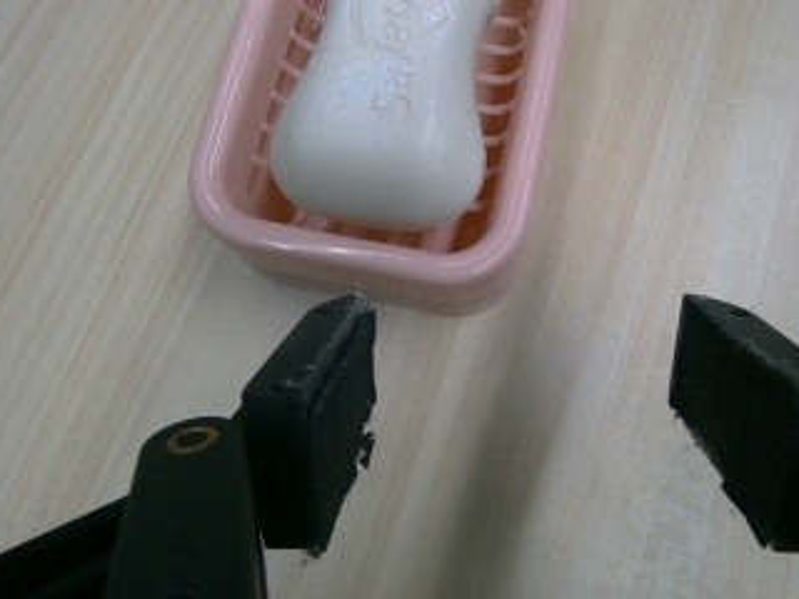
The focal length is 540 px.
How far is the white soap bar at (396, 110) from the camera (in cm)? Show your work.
Real size ~ 4.3 cm
Opposite edges: (289, 102), (478, 117)
Apparent size = sqrt((478 - 289)**2 + (117 - 102)**2) = 190 px
Depth = focal length * real size / apparent size = 540 * 4.3 / 190 = 12.2 cm
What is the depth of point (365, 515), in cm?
14.7
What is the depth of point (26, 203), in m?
0.166
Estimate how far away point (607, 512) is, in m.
0.147
